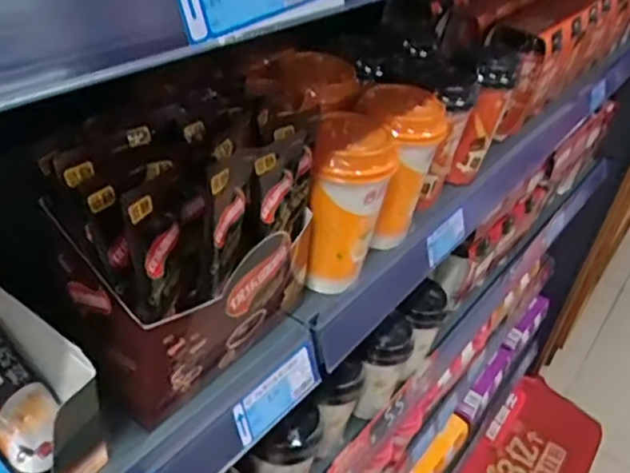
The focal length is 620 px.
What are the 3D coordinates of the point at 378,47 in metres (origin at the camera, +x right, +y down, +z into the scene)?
(0.065, -0.193, 0.630)

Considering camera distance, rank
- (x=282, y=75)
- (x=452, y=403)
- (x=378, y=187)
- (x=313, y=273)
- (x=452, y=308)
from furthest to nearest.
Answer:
1. (x=452, y=403)
2. (x=452, y=308)
3. (x=282, y=75)
4. (x=313, y=273)
5. (x=378, y=187)

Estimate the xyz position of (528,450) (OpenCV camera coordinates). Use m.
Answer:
(0.597, 0.597, 1.724)

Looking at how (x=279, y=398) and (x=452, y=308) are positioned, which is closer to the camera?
(x=279, y=398)

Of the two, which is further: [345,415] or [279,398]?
[345,415]

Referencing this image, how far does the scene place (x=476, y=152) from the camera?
67.7 centimetres

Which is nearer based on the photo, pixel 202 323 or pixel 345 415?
pixel 202 323

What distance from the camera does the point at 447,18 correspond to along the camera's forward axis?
763 mm

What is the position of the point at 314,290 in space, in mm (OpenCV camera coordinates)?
(0, 47, 534)

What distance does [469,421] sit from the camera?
1392 millimetres

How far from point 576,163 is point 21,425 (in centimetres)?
114.4

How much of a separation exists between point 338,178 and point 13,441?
0.873 feet

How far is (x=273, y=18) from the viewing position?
0.265m

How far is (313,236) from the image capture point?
48.4 cm

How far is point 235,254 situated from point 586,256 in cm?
176.7

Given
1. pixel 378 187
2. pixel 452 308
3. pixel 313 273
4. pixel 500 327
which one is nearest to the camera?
pixel 378 187

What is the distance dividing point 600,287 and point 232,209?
2.257m

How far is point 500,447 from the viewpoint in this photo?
172.4 centimetres

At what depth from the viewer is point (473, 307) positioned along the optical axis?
1081 mm

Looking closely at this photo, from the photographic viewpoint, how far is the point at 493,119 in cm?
69.2

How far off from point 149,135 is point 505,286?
2.936ft

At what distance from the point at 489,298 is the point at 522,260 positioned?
96mm

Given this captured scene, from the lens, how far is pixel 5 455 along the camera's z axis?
345 millimetres
